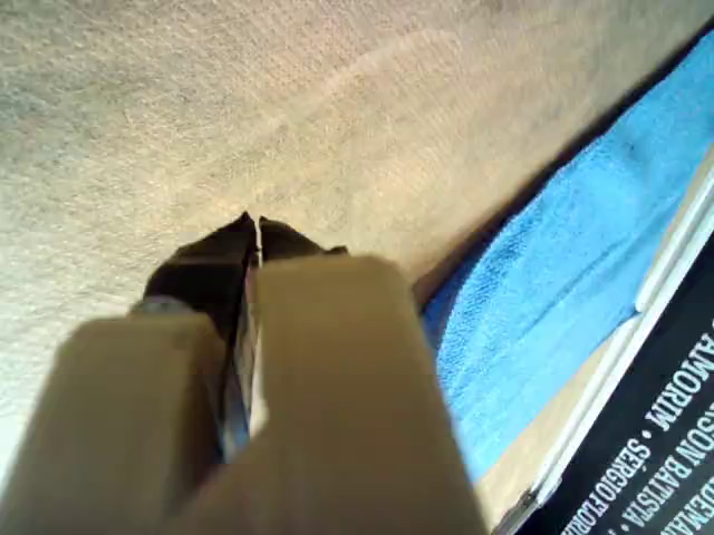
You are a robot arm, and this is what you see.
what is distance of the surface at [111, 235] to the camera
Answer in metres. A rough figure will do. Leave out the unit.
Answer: 0.09
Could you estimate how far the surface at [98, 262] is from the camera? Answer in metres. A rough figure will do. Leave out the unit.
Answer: 0.09
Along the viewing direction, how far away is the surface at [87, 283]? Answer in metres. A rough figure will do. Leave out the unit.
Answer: 0.09
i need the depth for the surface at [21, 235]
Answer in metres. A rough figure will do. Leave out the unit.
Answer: 0.08
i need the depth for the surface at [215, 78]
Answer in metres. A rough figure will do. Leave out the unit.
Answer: 0.09
